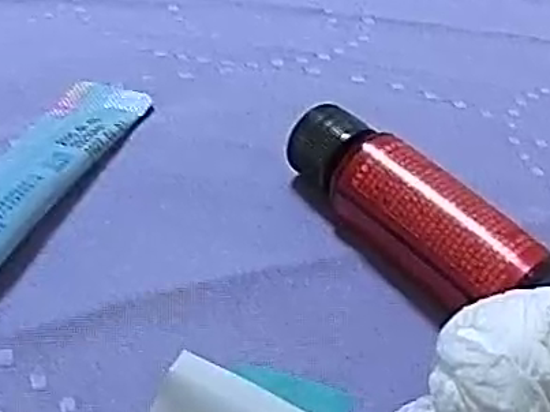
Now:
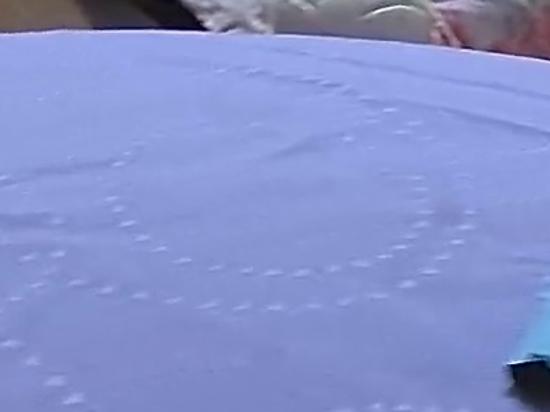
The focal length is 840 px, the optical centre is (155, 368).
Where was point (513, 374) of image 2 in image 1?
out of view
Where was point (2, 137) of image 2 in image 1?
out of view
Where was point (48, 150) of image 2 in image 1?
out of view
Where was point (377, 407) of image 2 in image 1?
out of view
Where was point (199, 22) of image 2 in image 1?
out of view
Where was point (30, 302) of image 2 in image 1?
out of view
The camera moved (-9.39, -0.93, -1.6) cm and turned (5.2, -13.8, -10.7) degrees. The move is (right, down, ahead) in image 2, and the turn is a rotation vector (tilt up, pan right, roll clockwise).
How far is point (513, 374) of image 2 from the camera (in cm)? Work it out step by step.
Match in image 1: out of view, so can't triangulate
Depth by eye: about 19.6 cm
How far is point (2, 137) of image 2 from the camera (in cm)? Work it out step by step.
Match in image 1: out of view, so can't triangulate
Depth by eye: about 28.2 cm
